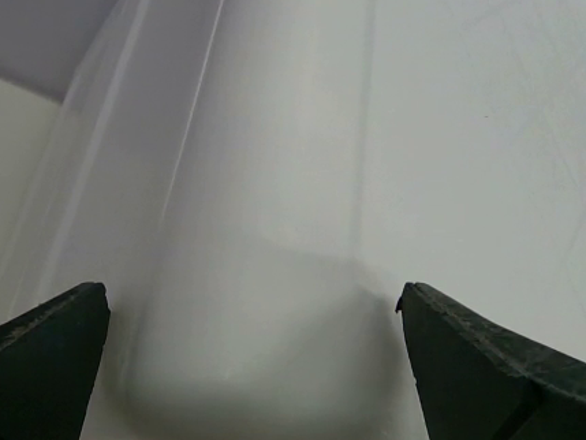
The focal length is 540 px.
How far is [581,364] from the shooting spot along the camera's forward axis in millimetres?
89

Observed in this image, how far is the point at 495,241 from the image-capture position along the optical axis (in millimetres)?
203

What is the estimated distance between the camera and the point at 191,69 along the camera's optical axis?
17.4 centimetres

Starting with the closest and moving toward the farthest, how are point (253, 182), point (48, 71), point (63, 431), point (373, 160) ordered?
point (63, 431)
point (253, 182)
point (373, 160)
point (48, 71)

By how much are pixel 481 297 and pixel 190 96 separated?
11.9 centimetres

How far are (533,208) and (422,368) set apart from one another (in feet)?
0.417

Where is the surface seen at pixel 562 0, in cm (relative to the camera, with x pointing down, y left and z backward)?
(-13.4, -16.4, -33.2)

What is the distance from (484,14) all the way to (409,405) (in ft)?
0.638

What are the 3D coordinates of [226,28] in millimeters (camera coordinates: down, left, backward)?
(-61, 21, -170)

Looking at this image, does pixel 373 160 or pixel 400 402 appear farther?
pixel 373 160

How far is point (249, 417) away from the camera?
11.9 cm

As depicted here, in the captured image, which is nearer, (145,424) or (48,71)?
(145,424)

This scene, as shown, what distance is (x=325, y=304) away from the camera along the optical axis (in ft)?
0.463

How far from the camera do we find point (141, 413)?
4.66 inches

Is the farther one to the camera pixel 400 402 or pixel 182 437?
pixel 400 402

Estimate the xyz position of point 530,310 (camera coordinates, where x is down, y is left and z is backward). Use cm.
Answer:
(3.5, -9.0, -20.4)

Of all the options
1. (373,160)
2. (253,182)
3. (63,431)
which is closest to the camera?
(63,431)

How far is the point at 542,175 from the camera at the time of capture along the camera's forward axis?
24.5 cm

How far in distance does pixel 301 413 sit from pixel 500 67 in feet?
0.640

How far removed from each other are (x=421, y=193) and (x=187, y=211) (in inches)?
3.30

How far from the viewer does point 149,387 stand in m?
0.118

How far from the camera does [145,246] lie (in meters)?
0.146

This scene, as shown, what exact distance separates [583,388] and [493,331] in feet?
0.097
